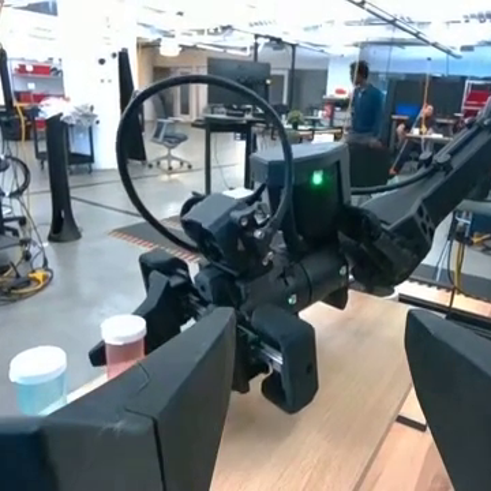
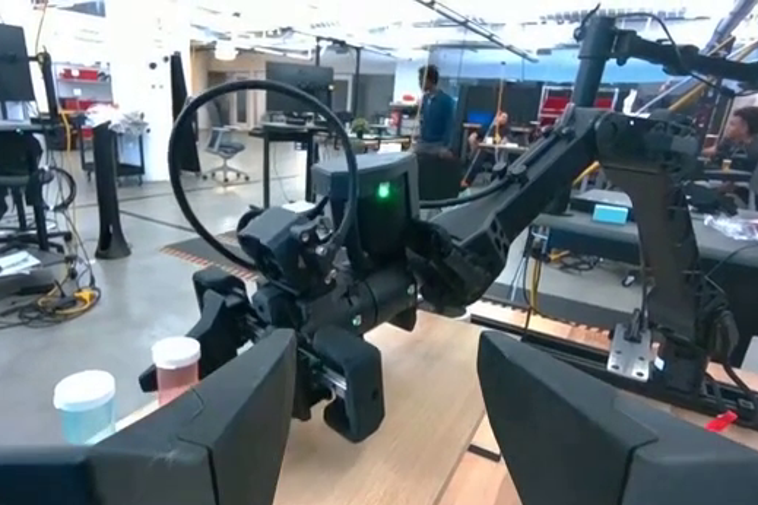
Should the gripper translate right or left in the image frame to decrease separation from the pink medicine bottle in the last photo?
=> left
